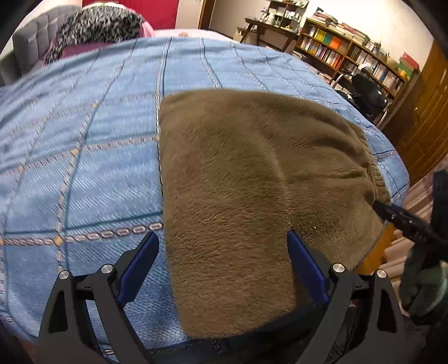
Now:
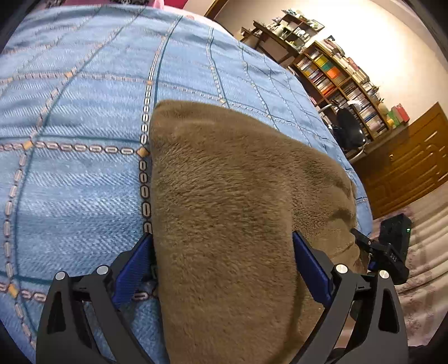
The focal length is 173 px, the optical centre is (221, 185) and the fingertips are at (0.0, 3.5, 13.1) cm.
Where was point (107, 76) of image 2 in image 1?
[124, 98]
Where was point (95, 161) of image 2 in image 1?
[125, 149]
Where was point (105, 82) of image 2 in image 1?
[124, 103]
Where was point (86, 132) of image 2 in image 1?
[117, 134]
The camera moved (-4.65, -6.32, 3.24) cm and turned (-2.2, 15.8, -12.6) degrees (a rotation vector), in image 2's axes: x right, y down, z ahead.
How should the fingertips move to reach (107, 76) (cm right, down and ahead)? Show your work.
Match in image 1: (124, 98)
Lens distortion: significant, but it mostly cancels in the depth
Without the rotation = (124, 98) rotated by (2.2, -15.8, 12.6) degrees = (74, 40)
Disparity in y = 40 - 76 = -36 px
Pixels from centre = 40 - 185 = -145 px
Depth = (focal length * move down - pixels from centre * move ahead) / disparity = (173 * (-6.32) - (-145) * 3.24) / (-36) = (-1093.36 - (-469.8)) / (-36) = -623.56 / (-36) = 17.3 cm
Right of the camera ~ -16.8 cm
Down from the camera ~ -16.1 cm
Offset = (right, down, depth) - fingertips = (-16.8, -16.1, 17.3) - (0.0, 3.5, 13.1) = (-16.8, -19.6, 4.2) cm
Is that point where the fingertips would close? no
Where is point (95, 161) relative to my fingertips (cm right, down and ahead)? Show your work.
Match in image 1: (125, 149)
Lens distortion: too large to triangulate
Estimated depth ~ 12.2 cm
Right of the camera ~ -11.2 cm
Down from the camera ~ -2.1 cm
Offset = (right, down, depth) - fingertips = (-11.2, -2.1, 12.2) - (0.0, 3.5, 13.1) = (-11.2, -5.6, -0.9) cm
Is that point where the fingertips would close? no
